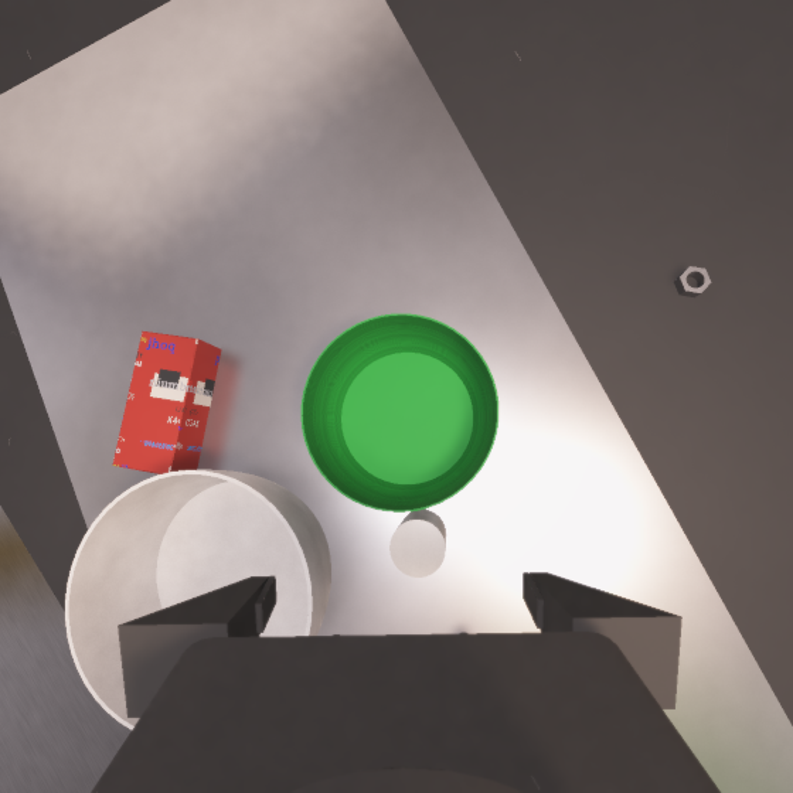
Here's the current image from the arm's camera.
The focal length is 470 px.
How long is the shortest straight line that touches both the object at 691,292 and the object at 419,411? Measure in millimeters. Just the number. 139
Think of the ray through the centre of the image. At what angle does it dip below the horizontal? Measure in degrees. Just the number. 81
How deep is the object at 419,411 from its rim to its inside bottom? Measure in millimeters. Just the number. 50
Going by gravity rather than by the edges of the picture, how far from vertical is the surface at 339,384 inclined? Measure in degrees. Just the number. 20
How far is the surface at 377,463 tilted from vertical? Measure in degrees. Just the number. 90
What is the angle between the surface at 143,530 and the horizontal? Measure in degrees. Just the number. 82
